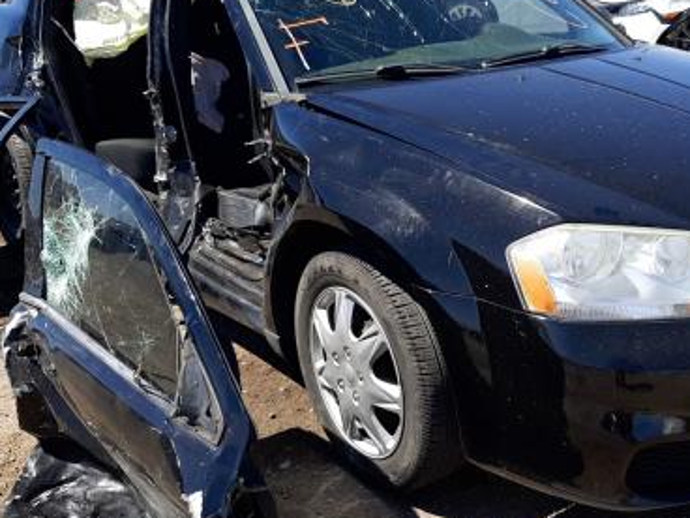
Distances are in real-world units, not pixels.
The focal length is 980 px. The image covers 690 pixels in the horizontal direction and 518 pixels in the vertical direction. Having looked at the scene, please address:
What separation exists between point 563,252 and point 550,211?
0.11 meters

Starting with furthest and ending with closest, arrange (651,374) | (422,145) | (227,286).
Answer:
(227,286)
(422,145)
(651,374)

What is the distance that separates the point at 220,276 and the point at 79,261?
31.8 inches

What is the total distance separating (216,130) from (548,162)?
186 cm

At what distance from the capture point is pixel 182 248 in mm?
3845

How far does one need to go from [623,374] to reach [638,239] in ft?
1.11

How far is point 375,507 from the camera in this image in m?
2.95

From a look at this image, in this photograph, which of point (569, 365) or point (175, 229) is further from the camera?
point (175, 229)

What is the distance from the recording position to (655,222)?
2337 millimetres

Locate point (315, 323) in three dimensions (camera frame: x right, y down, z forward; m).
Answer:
(-0.09, 0.20, 3.03)

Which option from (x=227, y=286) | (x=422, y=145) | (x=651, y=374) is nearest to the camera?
(x=651, y=374)

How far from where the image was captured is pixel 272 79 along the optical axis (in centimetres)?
319

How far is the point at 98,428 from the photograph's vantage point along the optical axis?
8.92 feet

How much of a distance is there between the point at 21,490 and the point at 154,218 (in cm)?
106

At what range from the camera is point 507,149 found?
8.56 feet

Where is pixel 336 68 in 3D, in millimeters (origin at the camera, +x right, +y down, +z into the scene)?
(-26, -625, 3213)

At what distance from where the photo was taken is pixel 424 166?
8.59ft

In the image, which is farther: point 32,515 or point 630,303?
point 32,515

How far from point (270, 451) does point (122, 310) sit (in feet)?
2.90

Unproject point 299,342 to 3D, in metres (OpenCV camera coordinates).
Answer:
(-0.14, 0.26, 3.14)

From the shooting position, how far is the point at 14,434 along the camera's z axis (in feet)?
11.8

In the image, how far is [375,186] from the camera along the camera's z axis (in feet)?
8.86

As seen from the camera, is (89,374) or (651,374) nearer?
(651,374)
